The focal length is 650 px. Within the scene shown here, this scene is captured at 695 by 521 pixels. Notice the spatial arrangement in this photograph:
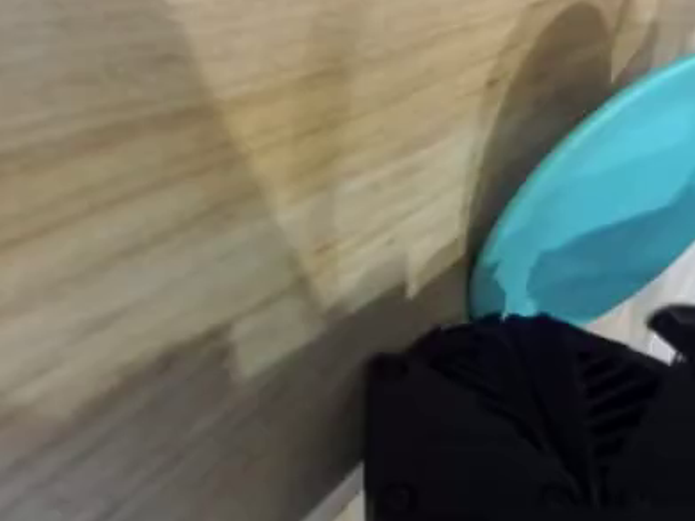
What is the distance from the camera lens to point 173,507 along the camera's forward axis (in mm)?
114

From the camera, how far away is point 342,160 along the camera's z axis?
121mm

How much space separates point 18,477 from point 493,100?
133mm

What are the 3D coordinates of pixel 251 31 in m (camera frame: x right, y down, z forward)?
(-0.014, -0.033, 0.094)

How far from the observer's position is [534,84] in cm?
18.4

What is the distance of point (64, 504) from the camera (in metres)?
0.09

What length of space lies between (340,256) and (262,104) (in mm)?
41

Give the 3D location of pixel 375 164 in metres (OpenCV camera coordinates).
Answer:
(0.006, -0.019, 0.131)

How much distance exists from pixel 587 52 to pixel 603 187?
48 millimetres

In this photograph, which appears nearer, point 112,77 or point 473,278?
point 112,77

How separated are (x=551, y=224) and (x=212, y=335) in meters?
0.12

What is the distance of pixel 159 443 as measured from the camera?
0.11 metres

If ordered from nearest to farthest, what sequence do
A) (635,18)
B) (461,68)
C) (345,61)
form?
(345,61) → (461,68) → (635,18)

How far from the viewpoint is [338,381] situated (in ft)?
0.49

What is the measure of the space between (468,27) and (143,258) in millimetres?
92

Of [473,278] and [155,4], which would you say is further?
[473,278]

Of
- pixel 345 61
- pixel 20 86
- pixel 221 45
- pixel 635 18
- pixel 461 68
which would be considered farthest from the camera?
pixel 635 18

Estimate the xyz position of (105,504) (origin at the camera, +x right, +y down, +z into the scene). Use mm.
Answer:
(-38, 38, 100)

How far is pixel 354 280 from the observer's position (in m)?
0.14

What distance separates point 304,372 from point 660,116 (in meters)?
0.12

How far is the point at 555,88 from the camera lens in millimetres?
199

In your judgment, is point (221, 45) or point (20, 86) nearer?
point (20, 86)

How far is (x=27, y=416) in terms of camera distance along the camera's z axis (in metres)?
0.08
